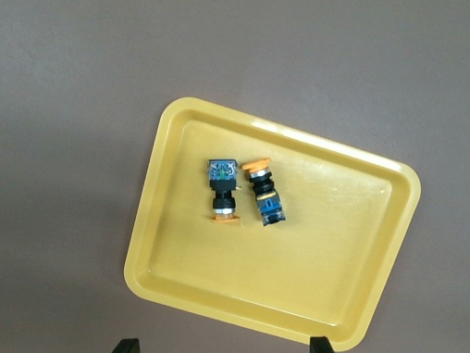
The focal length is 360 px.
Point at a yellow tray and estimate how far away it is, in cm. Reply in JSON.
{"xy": [300, 277], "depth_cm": 49.3}
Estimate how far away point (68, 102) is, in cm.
45.0
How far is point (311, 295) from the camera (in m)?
0.50
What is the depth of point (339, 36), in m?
0.43
